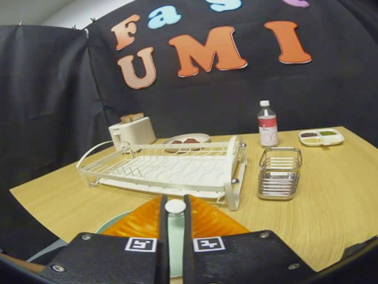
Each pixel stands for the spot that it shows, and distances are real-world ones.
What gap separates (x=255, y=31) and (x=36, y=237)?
1757mm

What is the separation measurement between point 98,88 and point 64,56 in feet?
1.241

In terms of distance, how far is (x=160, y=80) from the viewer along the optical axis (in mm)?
906

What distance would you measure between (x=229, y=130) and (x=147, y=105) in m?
0.474

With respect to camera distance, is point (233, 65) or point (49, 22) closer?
point (233, 65)

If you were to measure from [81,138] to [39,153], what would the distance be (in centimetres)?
31.4

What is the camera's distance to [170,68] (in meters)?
0.861

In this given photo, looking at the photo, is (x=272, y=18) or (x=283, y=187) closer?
(x=283, y=187)

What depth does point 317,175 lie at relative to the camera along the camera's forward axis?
1.166 ft

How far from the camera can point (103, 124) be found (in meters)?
1.124

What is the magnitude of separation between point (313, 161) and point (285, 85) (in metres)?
0.421

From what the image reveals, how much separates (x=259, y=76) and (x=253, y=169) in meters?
0.484

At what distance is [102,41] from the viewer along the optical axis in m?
0.968

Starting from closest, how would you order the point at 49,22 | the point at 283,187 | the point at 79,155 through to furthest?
the point at 283,187, the point at 79,155, the point at 49,22

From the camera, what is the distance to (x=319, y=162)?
1.345ft

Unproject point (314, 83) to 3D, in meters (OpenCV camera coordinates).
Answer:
(0.549, -0.274, 0.623)

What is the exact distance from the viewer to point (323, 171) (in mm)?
364

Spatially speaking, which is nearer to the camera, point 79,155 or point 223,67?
point 223,67

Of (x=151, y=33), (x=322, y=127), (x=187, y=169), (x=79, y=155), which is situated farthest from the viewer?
(x=79, y=155)

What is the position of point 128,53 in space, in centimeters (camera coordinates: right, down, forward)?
(-34.5, -59.6, 92.8)

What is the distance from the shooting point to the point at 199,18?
0.701m

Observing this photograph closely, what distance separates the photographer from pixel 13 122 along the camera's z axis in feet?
2.204

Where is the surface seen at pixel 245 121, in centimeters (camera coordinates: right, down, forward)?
(25.7, -10.4, 80.4)
